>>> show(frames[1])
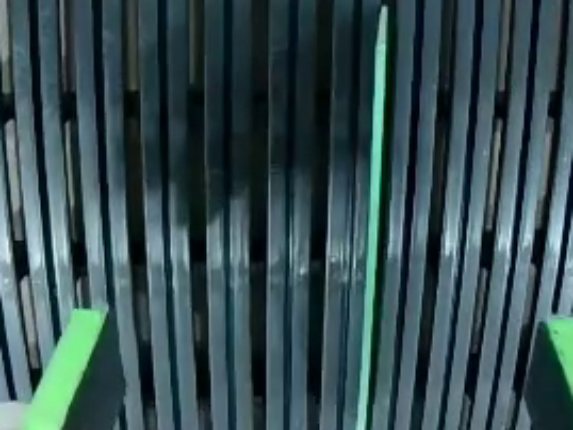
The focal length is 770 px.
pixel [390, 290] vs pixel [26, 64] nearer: pixel [26, 64]
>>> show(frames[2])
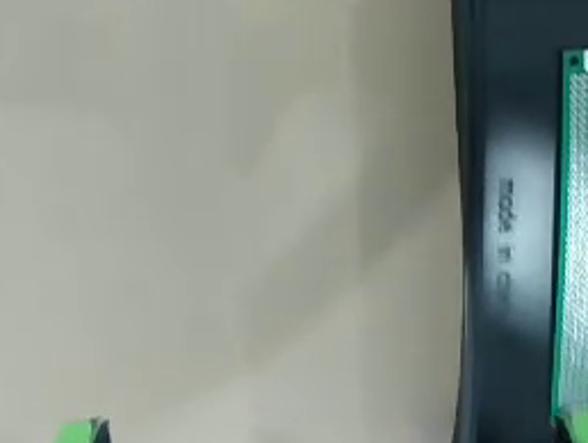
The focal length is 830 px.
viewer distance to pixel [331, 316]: 0.237 metres
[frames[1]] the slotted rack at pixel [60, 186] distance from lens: 0.189 metres
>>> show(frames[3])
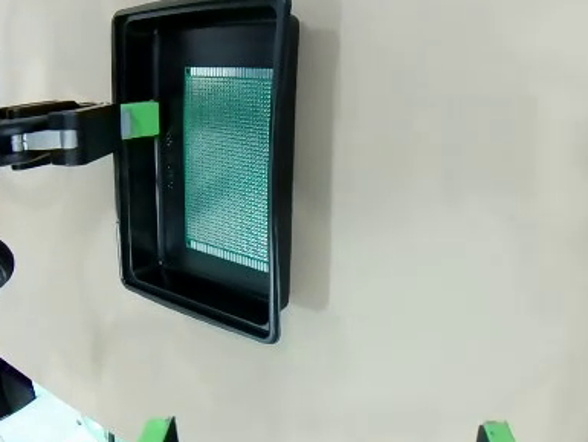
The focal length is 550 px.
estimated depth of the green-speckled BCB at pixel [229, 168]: 0.329 metres
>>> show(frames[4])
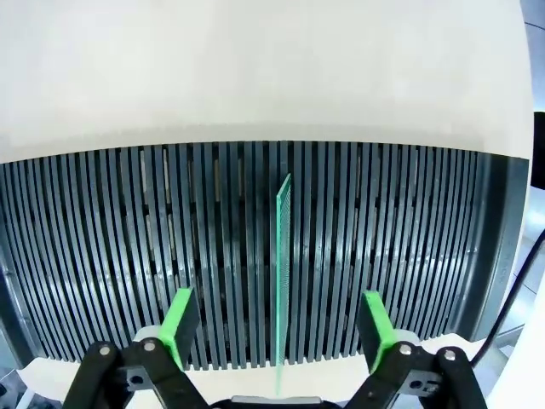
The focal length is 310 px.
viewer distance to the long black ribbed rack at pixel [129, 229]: 0.188 metres
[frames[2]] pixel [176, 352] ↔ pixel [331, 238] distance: 0.058 metres
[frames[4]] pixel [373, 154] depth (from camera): 0.199 metres
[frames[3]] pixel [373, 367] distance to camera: 0.297 metres
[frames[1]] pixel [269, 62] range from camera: 0.183 metres
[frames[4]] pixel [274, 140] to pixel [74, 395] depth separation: 0.140 metres
